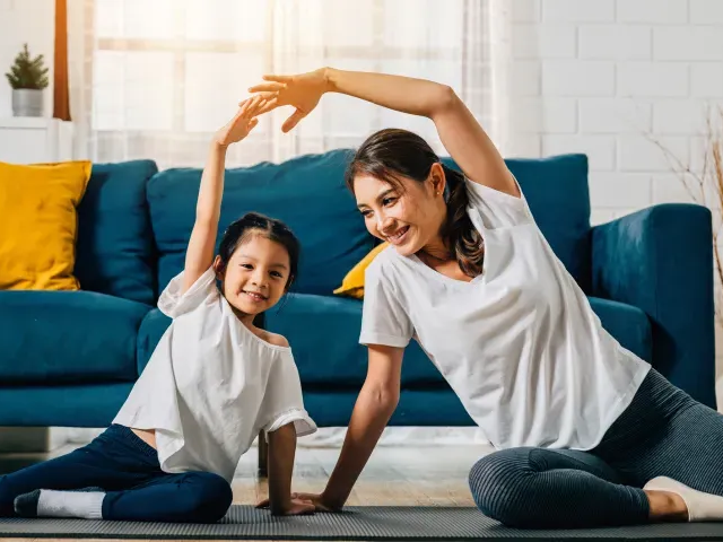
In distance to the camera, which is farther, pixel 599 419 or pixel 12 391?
pixel 12 391

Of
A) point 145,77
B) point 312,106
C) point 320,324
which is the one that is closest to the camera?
point 312,106

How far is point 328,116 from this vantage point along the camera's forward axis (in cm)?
397

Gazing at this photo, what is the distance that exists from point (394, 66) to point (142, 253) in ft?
4.50

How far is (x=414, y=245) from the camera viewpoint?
68.4 inches

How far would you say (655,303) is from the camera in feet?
8.36

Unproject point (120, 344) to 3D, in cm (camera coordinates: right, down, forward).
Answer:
(-55, 17, 253)

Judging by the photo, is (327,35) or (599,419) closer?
(599,419)

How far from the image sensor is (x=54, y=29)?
3.97m

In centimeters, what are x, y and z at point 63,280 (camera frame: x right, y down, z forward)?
(-79, 3, 292)

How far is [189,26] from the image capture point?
3.99 m

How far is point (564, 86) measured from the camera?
4.04 meters

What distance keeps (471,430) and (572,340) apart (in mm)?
2240

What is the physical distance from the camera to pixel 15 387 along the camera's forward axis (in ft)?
8.36

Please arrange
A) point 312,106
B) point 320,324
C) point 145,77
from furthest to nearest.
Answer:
point 145,77, point 320,324, point 312,106

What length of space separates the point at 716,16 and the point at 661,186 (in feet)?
2.21

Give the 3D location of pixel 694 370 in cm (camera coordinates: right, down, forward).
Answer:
(75, 23, 251)

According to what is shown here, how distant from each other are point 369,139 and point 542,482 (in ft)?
1.93

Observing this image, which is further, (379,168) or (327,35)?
(327,35)

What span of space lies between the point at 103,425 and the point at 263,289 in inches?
34.2

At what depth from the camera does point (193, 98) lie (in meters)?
3.97

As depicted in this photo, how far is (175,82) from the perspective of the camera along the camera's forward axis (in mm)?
3973

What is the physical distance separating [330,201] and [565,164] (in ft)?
2.22
